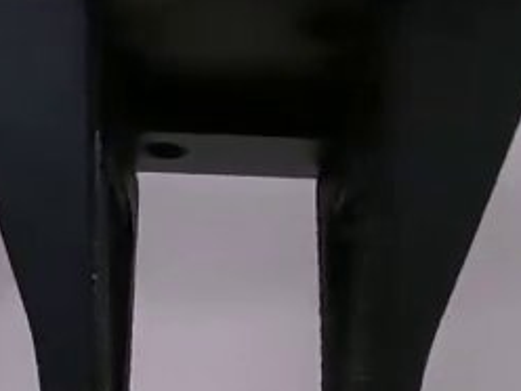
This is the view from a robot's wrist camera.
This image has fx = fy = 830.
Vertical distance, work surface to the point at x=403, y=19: 25.9 centimetres
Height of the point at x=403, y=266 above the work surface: 23.9 centimetres
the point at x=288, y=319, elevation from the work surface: 0.0 centimetres
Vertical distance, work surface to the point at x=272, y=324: 0.0 centimetres
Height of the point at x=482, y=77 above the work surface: 25.2 centimetres
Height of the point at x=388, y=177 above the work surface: 24.7 centimetres
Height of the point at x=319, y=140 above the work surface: 22.2 centimetres
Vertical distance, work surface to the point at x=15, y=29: 27.2 centimetres
